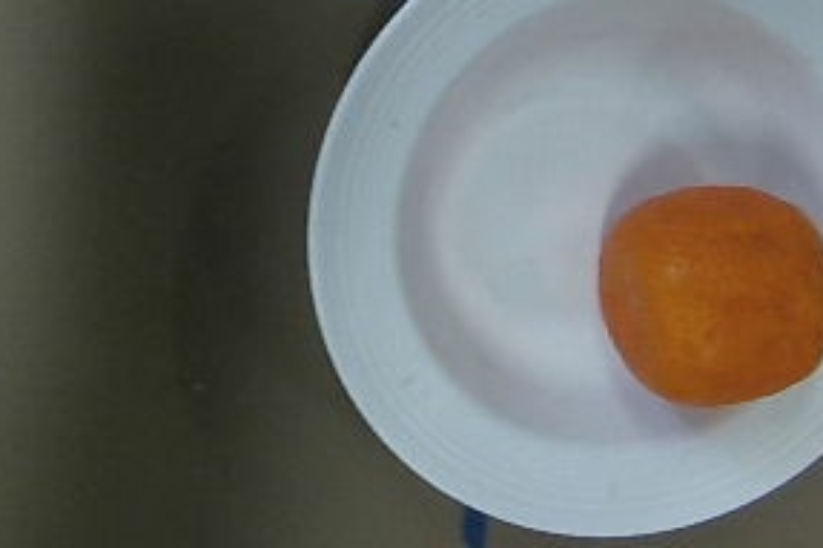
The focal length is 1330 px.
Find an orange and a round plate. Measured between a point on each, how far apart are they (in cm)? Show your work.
Orange: at (715, 279), depth ≈ 42.6 cm
Round plate: at (626, 50), depth ≈ 45.6 cm
Difference in the image plane ≈ 7.8 cm
Depth difference = 45.6 - 42.6 = 3.0 cm
Total distance = sqrt(difference in the image plane^2 + depth difference^2) = sqrt(7.8^2 + 3.0^2) = 8.4 cm
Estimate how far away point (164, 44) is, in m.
0.450
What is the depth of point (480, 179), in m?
0.461
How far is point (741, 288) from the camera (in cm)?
42.5
